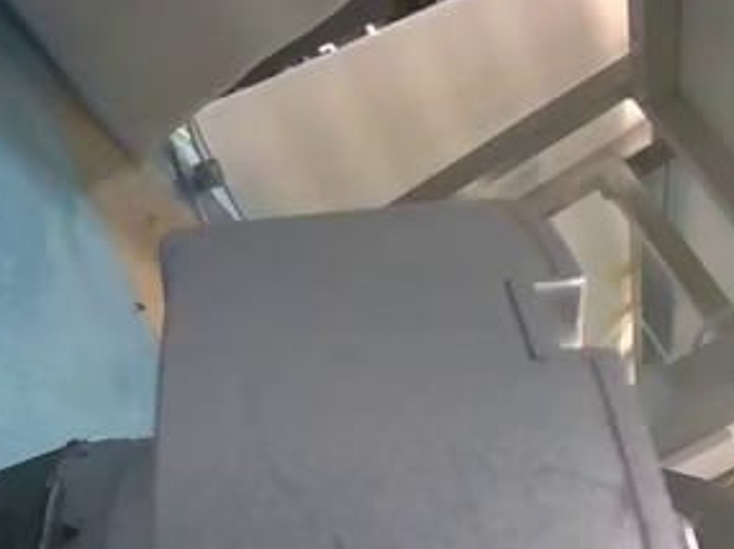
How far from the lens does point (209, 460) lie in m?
0.063

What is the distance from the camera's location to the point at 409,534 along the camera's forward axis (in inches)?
2.43

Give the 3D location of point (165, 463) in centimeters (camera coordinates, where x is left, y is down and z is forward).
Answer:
(1.3, 1.2, 6.3)

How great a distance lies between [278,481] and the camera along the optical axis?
62 millimetres

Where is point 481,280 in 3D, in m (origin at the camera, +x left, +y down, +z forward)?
(-0.008, 0.001, 0.074)

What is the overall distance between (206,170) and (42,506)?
38.22 inches

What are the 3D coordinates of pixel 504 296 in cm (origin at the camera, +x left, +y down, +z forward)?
(-1.0, 0.2, 7.3)

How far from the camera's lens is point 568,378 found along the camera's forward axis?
69 mm

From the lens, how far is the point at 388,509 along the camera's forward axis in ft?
0.204

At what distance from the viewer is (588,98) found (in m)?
1.083

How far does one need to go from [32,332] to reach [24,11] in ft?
1.190

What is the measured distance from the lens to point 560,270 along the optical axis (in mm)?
78

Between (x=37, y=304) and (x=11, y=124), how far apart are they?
0.539ft

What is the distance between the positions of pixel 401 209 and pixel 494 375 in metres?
0.020

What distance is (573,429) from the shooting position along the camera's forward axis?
67 millimetres

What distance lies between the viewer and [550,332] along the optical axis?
72mm
